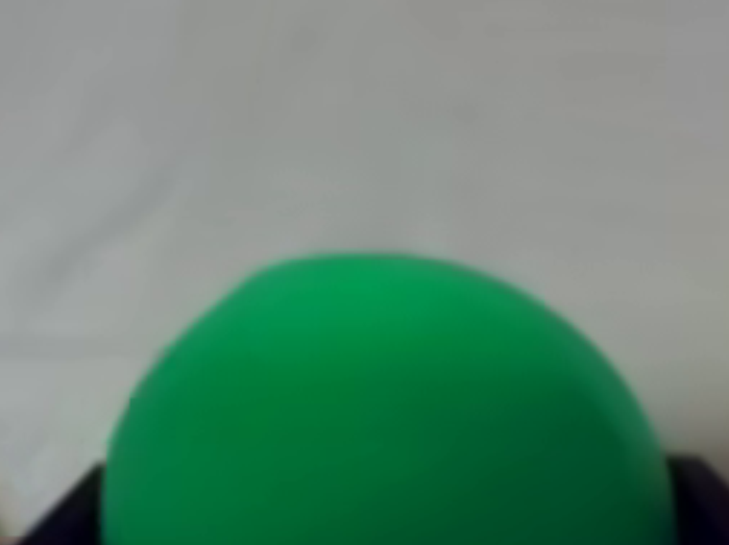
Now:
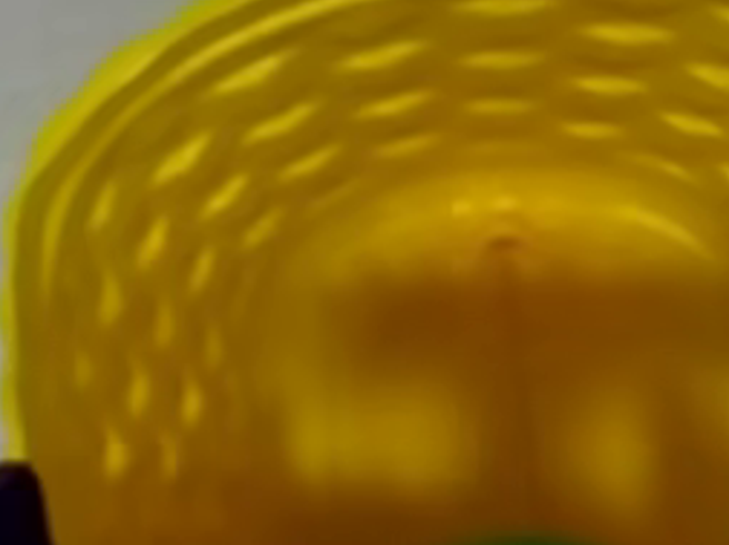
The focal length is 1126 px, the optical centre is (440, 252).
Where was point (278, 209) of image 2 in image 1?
out of view
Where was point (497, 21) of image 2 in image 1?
out of view
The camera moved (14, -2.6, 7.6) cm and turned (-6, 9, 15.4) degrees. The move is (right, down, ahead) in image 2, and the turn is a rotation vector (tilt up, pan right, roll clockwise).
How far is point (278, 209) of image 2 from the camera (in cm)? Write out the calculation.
In image 1: out of view, so can't triangulate
Estimated depth: about 25.8 cm
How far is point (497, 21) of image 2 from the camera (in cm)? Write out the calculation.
In image 1: out of view, so can't triangulate
Estimated depth: about 21.9 cm
